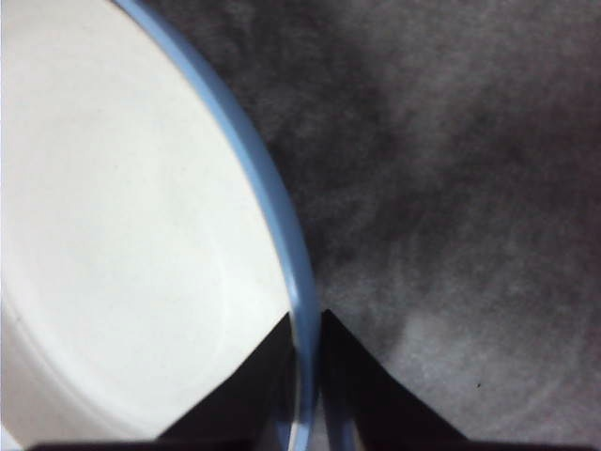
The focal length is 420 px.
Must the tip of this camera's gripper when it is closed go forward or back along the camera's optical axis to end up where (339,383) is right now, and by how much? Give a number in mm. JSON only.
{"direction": "back", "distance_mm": 34}

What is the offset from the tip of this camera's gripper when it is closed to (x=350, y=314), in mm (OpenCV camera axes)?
(13, 0, 14)

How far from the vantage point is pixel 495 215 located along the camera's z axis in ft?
0.349

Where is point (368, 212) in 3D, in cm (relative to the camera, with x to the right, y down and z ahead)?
(1.8, -0.3, 12.2)

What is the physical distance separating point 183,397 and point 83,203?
0.286 ft

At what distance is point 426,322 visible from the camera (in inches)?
4.92

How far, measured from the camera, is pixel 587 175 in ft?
0.310

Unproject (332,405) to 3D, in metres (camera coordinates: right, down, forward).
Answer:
(0.006, 0.043, 0.101)

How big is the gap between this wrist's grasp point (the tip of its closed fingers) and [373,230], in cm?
3.3

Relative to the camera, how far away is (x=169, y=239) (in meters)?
0.156

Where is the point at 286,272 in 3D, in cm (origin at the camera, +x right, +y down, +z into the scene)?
(-0.5, 1.1, 9.5)

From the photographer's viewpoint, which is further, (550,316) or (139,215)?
(139,215)

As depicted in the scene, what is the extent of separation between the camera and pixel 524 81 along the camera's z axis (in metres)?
0.094

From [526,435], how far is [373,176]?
0.086 metres

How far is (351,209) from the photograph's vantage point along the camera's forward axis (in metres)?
0.125

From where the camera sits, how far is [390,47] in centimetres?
10.6

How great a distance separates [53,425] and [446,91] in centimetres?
21.4

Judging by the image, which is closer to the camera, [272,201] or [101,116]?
[272,201]

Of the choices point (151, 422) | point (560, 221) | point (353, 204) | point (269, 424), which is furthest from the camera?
point (151, 422)

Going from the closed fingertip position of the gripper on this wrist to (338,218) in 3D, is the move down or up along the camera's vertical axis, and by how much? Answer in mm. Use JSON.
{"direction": "up", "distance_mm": 31}

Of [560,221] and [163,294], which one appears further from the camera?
[163,294]

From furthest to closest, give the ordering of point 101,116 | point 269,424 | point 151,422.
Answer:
point 151,422 > point 101,116 > point 269,424

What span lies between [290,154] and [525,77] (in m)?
0.064

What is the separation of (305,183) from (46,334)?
0.515 ft

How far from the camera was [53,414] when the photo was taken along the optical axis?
0.195m

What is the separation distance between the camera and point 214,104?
9.2cm

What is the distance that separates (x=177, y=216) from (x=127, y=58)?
5.3cm
